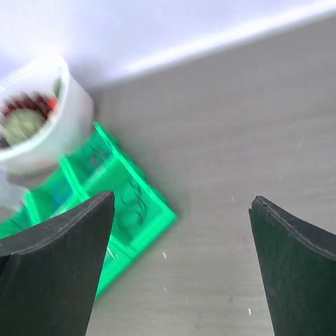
What distance along the pointing axis separates the jaws from the tray at (160, 218), in cm? Answer: Around 17.9 centimeters.
distance left right from fingers to the tray at (160, 218), in cm? Answer: 4.6 centimeters to the left.
